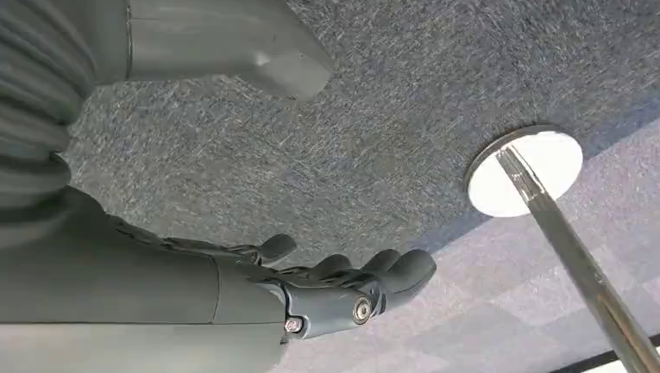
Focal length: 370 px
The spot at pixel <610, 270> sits 135 cm from the camera.
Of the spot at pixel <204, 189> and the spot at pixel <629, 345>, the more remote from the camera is the spot at pixel <204, 189>.
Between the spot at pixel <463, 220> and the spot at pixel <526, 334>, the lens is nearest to the spot at pixel <463, 220>.
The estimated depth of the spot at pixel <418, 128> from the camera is 86 cm.
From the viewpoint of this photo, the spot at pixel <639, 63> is 80 cm away.
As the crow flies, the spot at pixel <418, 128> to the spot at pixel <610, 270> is 105 cm.
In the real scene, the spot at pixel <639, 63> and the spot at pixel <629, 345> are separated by 59 cm, point to point.
